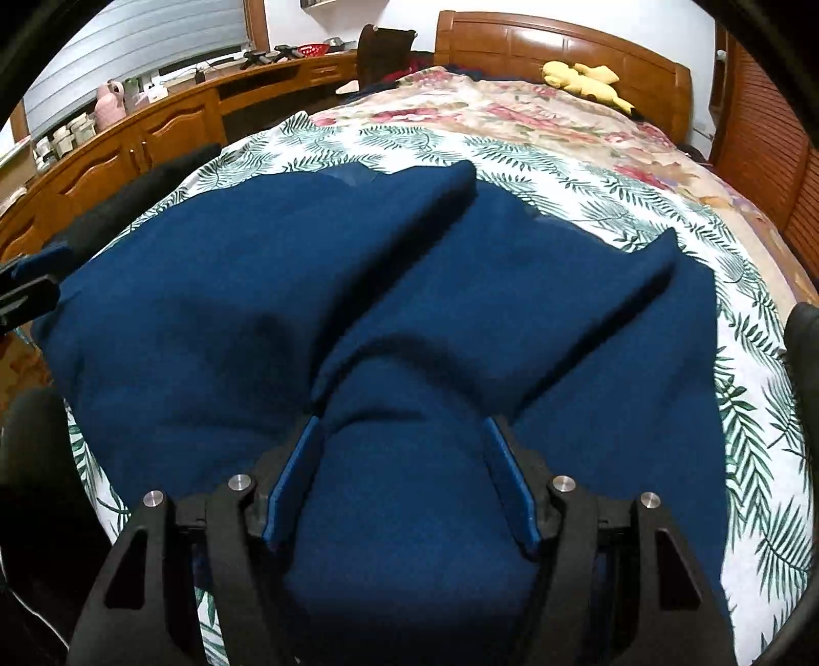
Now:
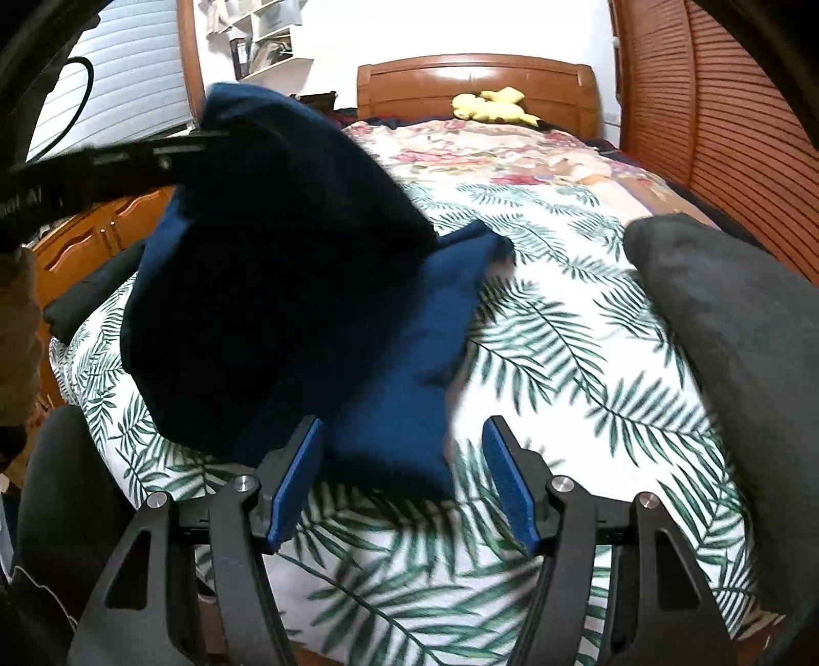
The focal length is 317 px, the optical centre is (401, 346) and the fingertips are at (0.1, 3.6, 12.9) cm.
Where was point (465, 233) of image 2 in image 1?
[667, 257]
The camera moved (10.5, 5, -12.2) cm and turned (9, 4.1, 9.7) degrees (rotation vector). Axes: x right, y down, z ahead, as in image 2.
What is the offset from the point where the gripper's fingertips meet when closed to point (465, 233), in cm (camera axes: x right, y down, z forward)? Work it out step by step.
Same point in image 1: (667, 257)
Lens distortion: too large to triangulate
Depth ≈ 30.6 cm
Right of the camera ≈ 6.6 cm
Down from the camera ≈ -11.5 cm
From the fingertips = (right, down, depth) − fingertips = (6.6, -11.5, 30.6) − (0.1, 3.6, 12.9) = (6.5, -15.1, 17.7) cm
Is that point where the fingertips would close? no
